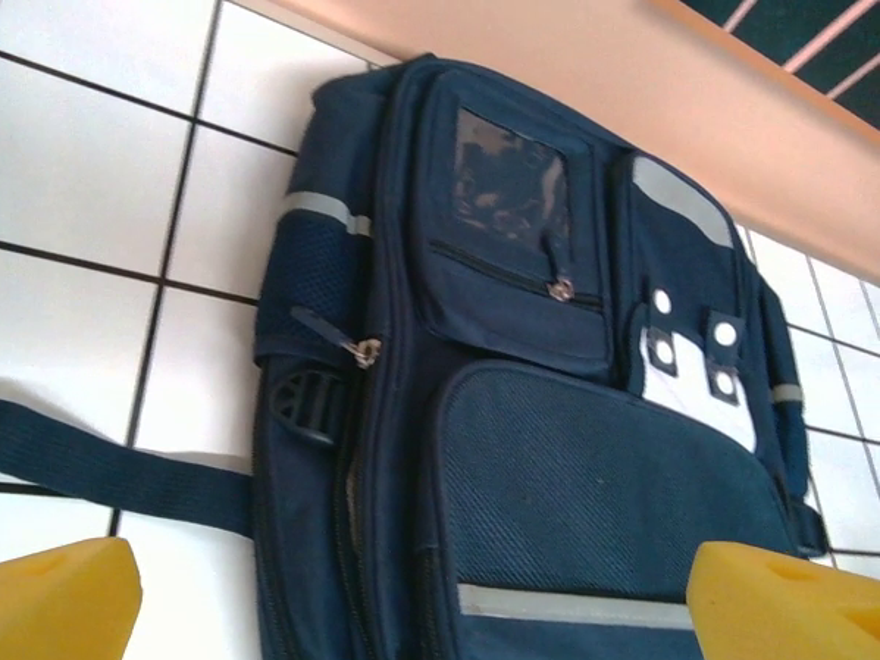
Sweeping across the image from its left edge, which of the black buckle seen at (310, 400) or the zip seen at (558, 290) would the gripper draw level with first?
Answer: the black buckle
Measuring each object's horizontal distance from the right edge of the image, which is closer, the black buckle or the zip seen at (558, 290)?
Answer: the zip
